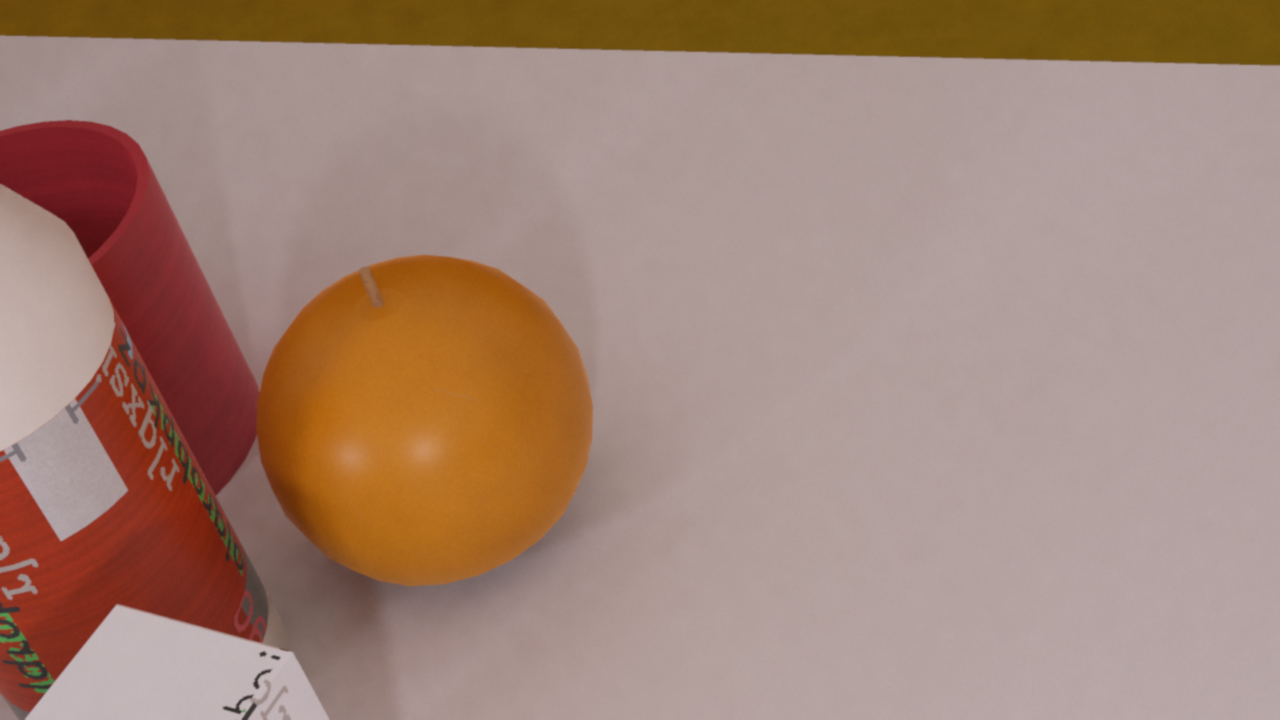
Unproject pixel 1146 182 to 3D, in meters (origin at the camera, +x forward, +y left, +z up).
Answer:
(0.514, -0.136, 0.048)

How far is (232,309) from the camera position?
1.855ft

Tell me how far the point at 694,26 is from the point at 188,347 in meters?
1.963

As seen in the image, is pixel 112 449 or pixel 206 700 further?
pixel 112 449

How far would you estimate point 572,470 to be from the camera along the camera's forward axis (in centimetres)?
43.9

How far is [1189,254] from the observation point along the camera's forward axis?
489 millimetres

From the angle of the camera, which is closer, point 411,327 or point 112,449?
point 112,449

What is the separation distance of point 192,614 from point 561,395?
9.4 cm

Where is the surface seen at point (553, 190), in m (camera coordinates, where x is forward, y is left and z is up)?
(0.573, 0.026, 0.051)

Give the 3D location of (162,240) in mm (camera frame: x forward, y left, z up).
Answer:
(478, 119, 30)

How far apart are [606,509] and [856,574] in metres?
0.067

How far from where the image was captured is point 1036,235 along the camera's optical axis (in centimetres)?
50.8

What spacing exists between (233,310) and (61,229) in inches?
7.19

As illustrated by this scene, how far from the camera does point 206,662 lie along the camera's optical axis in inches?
13.36

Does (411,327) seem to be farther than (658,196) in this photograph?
No

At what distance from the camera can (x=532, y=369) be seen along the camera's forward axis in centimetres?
42.7

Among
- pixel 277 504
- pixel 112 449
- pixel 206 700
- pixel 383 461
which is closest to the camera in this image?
pixel 206 700

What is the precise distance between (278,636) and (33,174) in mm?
154

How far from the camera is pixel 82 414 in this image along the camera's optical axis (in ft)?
1.239

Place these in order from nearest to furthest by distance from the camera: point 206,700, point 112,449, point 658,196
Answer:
point 206,700 → point 112,449 → point 658,196

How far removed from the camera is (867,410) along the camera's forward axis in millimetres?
474

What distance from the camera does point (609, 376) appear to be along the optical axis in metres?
0.505

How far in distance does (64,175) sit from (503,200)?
128 mm
